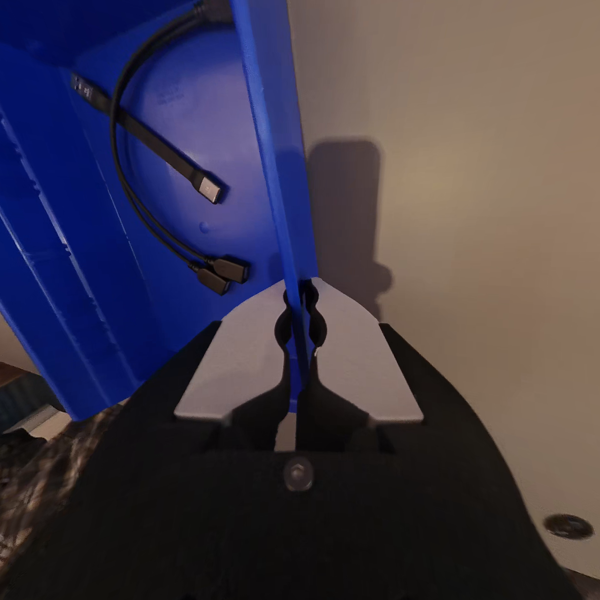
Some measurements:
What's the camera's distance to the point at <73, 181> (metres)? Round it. 0.19 metres
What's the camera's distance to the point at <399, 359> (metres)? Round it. 0.08 metres
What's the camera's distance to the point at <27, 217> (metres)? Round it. 0.17 metres
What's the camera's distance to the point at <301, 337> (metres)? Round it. 0.12 metres
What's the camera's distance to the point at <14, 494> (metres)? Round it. 0.35 metres
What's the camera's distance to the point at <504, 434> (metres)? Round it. 0.22 metres
